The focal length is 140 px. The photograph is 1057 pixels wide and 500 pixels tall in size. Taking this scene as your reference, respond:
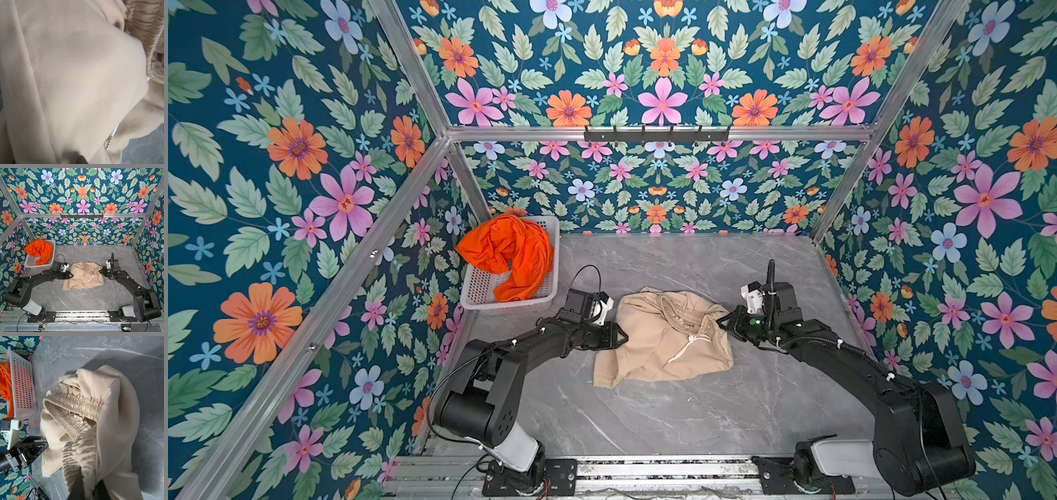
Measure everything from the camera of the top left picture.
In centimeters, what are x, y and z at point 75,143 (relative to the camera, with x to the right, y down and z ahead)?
(-0.6, 4.0, 9.4)

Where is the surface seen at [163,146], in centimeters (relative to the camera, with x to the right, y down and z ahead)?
(21.4, 16.8, 43.1)

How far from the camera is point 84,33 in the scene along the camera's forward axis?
0.292 ft

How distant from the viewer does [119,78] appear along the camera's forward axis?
11.1 centimetres

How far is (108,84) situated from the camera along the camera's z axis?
0.10 meters

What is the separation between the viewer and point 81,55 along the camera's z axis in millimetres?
84

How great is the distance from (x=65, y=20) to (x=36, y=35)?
20 millimetres

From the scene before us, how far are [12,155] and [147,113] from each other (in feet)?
0.77

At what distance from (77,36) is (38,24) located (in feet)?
0.08

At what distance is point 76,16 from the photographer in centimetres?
8.7

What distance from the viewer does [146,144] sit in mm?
342

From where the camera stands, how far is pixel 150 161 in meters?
0.36

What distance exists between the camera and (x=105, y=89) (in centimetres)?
10.0

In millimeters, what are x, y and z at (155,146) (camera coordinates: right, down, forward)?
(174, 152, 385)

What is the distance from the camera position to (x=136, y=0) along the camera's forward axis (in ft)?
0.52

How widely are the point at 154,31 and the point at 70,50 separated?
0.398ft

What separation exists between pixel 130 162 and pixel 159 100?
12.1 cm
